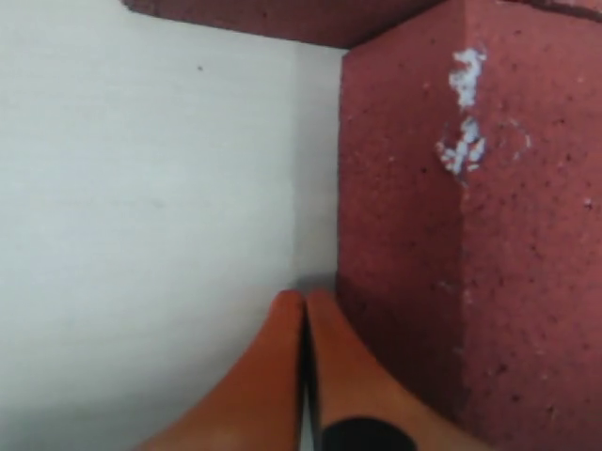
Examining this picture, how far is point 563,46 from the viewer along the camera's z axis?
0.099 metres

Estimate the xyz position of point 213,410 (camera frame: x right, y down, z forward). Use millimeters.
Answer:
(-12, 30, 68)

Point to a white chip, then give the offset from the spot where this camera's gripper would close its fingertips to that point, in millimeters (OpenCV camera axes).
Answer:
(469, 134), offset (32, -46, -28)

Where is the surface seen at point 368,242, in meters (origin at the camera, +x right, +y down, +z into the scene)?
(0.018, 0.010, 0.121)

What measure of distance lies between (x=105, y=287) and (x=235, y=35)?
0.239ft

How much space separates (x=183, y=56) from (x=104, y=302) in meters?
0.064

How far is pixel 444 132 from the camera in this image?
0.314ft

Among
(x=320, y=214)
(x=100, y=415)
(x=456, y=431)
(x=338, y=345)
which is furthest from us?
(x=320, y=214)

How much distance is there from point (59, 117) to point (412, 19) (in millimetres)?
84

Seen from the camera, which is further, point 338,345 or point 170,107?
point 170,107

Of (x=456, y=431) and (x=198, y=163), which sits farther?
(x=198, y=163)

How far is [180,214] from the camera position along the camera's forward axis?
120mm

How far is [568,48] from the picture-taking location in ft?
0.327

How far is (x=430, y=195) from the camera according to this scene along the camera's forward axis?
99 mm

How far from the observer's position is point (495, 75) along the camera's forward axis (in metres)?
0.093

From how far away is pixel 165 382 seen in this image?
0.390ft

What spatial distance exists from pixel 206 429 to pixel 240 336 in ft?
0.216

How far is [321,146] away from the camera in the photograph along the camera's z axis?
137 mm
